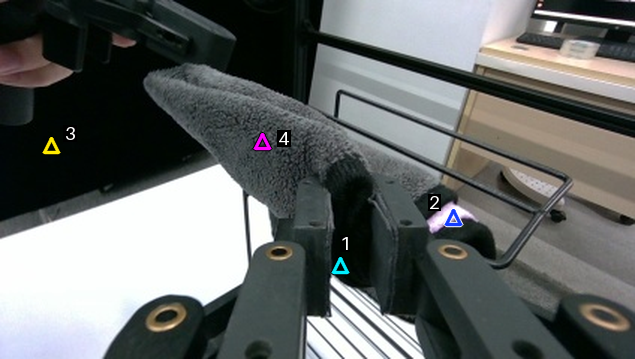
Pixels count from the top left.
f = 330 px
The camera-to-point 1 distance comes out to 0.096 meters.
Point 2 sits 0.095 meters from the camera.
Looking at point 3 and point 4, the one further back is point 3.
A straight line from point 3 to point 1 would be 1.504 meters long.
